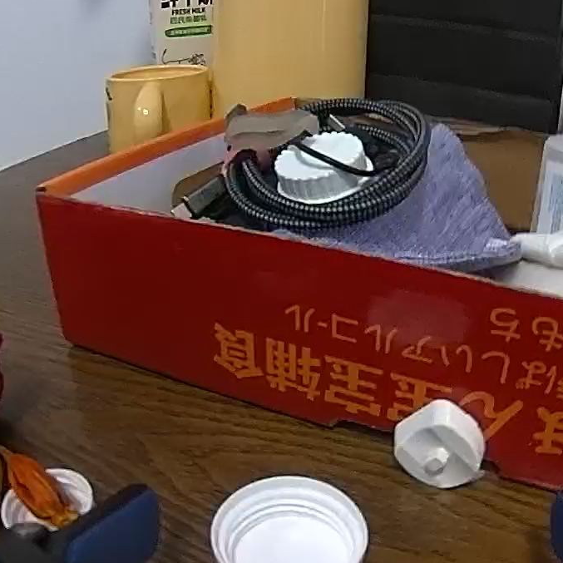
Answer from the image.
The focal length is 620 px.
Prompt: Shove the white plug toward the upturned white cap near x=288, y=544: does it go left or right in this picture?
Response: Left.

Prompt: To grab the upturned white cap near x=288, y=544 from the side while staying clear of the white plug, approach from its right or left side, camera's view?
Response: Left.

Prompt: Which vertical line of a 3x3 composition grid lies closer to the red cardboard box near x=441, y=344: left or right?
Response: Right.

